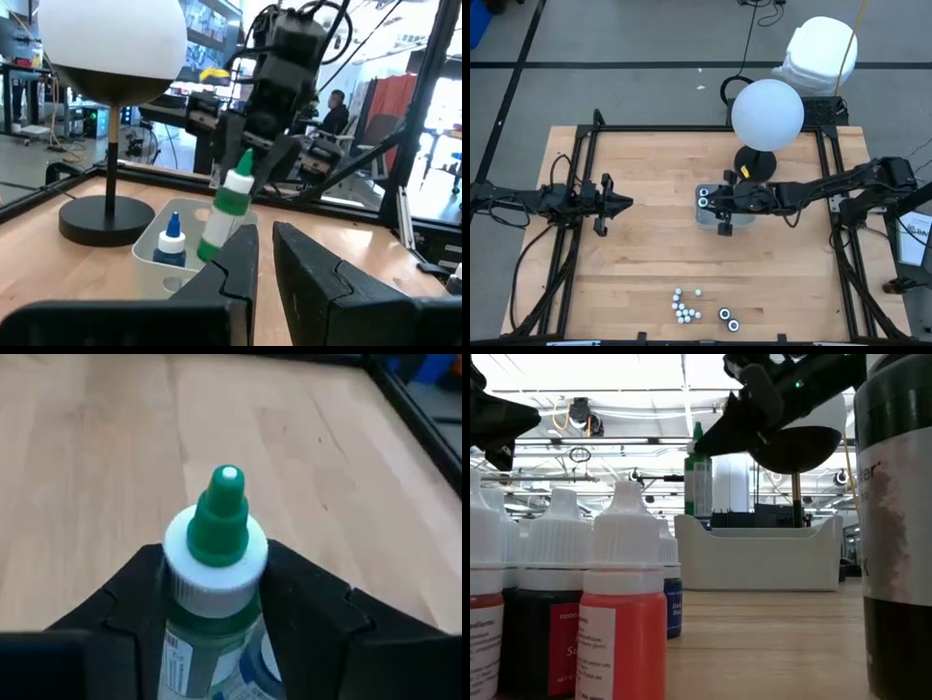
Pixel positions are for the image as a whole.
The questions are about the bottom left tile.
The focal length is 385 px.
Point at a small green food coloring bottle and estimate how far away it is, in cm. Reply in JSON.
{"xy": [220, 527], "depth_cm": 8.6}
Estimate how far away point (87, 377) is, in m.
0.426
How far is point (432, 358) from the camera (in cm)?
223.1
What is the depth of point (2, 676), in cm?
3.6
